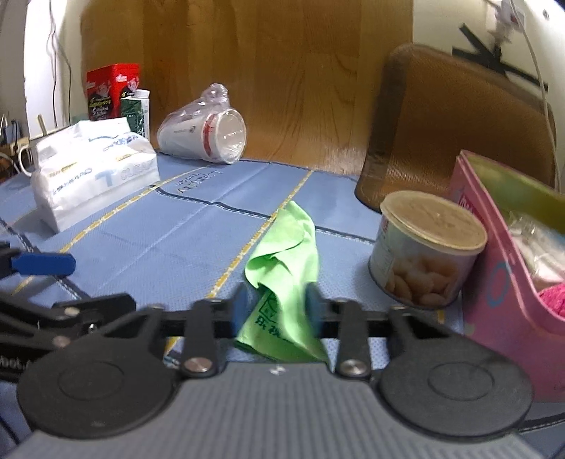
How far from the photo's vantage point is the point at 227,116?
0.381m

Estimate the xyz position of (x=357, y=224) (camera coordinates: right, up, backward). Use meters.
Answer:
(0.082, 0.001, -0.256)

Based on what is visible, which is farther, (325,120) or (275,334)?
(325,120)

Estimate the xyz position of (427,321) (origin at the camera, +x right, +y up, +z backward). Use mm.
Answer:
(51, -32, -73)

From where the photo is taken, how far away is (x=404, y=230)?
15.0cm

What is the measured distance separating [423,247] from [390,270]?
0.033 meters

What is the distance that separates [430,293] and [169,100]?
56.0cm

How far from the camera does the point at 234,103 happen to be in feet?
1.475

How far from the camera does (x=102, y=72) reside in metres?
0.344

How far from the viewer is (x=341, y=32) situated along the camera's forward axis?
334mm

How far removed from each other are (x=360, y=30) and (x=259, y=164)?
0.936 feet

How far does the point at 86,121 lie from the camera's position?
0.233 meters

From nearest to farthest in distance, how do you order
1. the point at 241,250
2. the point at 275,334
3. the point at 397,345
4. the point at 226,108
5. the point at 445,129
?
the point at 397,345 < the point at 275,334 < the point at 241,250 < the point at 445,129 < the point at 226,108

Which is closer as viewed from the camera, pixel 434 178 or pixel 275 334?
pixel 275 334

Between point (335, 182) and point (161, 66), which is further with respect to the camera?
point (161, 66)

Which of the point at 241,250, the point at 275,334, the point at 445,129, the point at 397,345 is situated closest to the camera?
the point at 397,345

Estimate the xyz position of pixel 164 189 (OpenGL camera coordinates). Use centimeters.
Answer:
(-13.7, 4.6, -30.2)

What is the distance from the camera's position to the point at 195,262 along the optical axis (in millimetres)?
193

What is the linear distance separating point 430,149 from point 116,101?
551 mm

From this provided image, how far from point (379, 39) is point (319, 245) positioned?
360mm

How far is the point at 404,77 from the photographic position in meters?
0.325

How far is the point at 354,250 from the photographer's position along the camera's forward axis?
216mm

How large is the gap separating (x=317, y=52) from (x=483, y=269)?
0.399 meters
